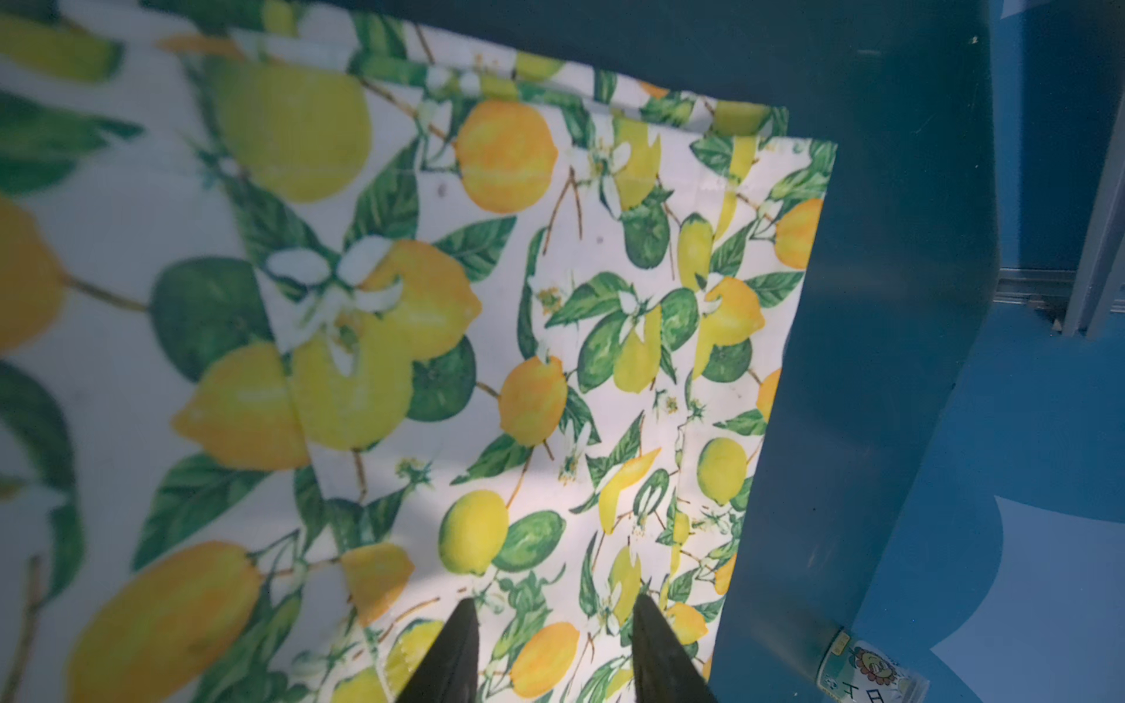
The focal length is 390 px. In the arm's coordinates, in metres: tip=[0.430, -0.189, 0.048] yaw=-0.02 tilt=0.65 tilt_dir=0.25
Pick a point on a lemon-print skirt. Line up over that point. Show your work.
Lemon-print skirt: pixel (404, 274)
Where the gripper would land: (492, 533)
Error right in the image: about -0.019 m
Error up in the image: about 0.072 m
Image right, in the arm's axes = (cos(yaw), sin(yaw)) = (cos(-0.02), sin(-0.02)) = (1.000, -0.020)
Image up, in the arm's axes = (-sin(yaw), cos(yaw)) = (0.020, 1.000)
Move = error right * image right + error up * image up = -0.019 * (1.000, -0.020) + 0.072 * (0.020, 1.000) = (-0.018, 0.072) m
Goal = tip + move = (0.430, -0.189) + (-0.018, 0.072) = (0.412, -0.117) m
Length of the move = sqrt((-0.018)^2 + 0.072^2) = 0.074 m
Already lined up (within 0.02 m)? 0.074 >= 0.02, so no
